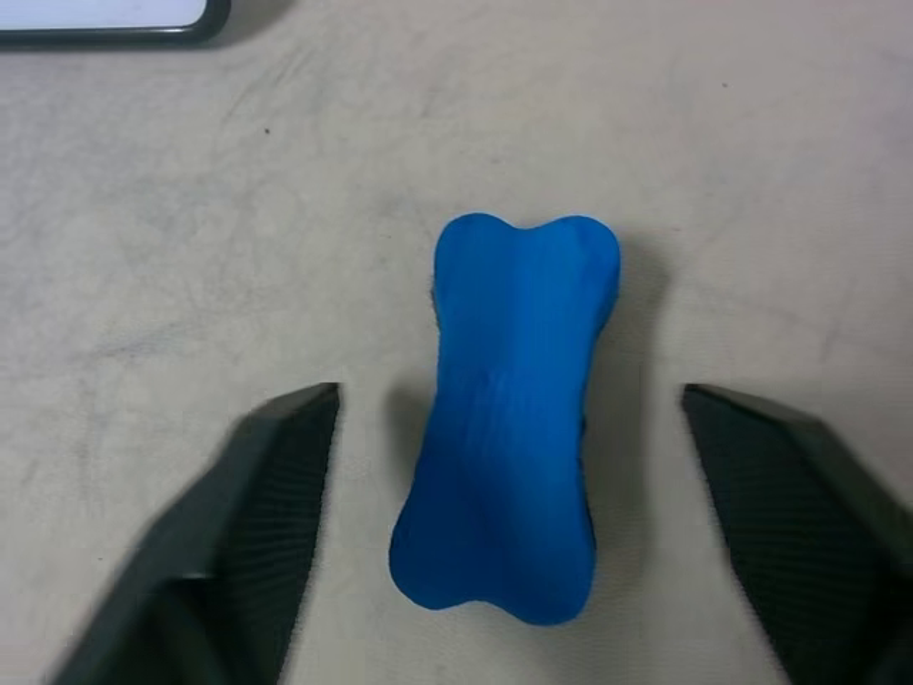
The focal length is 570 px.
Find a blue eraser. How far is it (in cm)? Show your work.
Pixel: (492, 528)
Edges: (486, 600), (540, 228)
Apparent size = √((540 - 486)² + (600 - 228)²) = 376 px
True size ≈ 6.6 cm
Depth = focal length × true size / apparent size = 570 × 6.6 / 376 = 10.0 cm
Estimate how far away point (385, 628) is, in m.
0.106
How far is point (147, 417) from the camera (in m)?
0.124
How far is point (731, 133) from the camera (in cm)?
12.0
